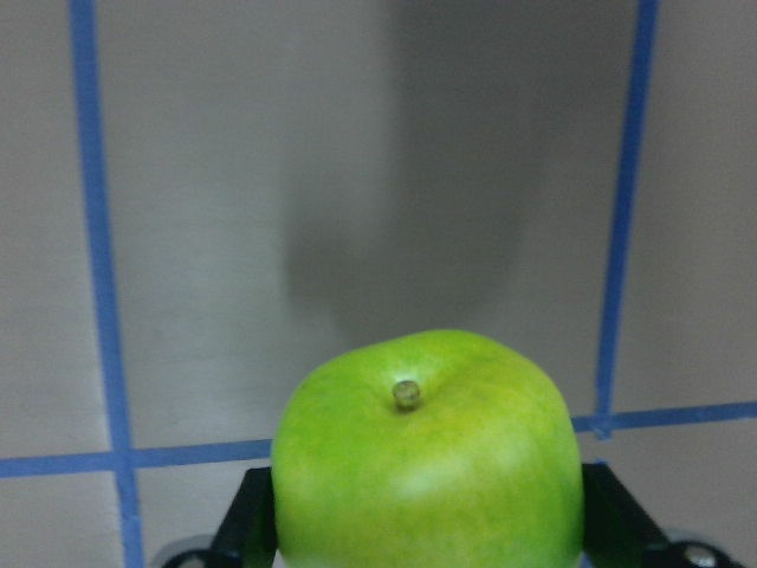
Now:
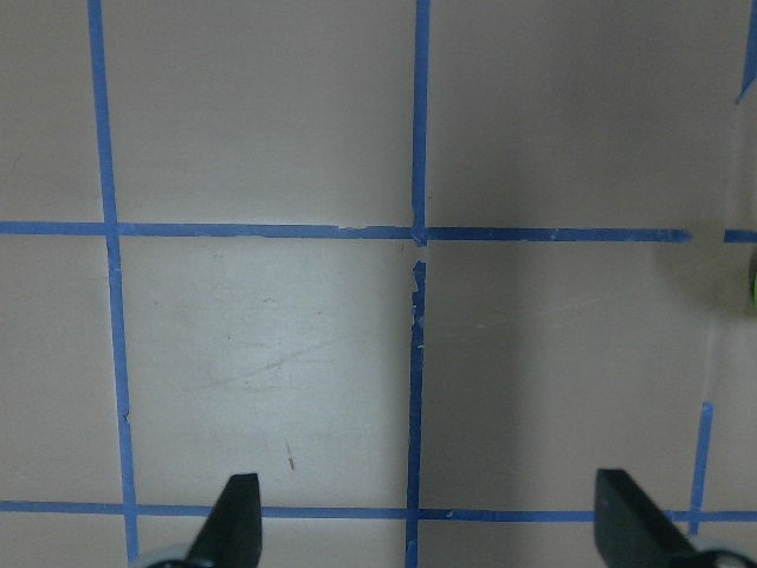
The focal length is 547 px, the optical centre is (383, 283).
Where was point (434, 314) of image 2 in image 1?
hidden
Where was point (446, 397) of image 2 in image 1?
out of view
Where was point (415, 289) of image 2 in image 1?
hidden
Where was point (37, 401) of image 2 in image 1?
out of view
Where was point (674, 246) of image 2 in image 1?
out of view
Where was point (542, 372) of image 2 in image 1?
hidden
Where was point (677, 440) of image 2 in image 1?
out of view
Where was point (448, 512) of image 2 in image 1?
out of view
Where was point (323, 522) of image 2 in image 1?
out of view
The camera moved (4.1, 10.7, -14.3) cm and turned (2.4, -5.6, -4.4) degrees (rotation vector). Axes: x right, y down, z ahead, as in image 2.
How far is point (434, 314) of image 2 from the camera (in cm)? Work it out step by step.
In image 1: hidden, so can't triangulate
Depth ≈ 43.5 cm
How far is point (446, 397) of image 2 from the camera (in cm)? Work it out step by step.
In image 1: out of view, so can't triangulate
Depth ≈ 44.7 cm
